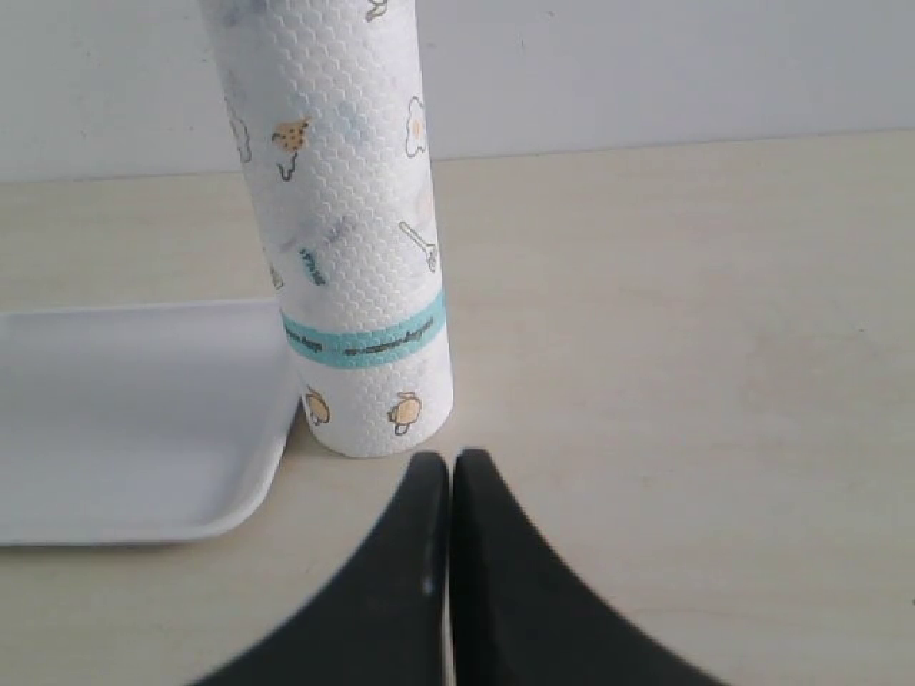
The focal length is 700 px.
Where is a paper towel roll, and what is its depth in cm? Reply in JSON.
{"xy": [319, 75], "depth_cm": 25.7}
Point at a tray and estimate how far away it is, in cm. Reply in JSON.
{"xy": [147, 415], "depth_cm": 40.6}
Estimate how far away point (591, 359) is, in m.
0.411
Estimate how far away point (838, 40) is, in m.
0.594
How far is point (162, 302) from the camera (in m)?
0.510
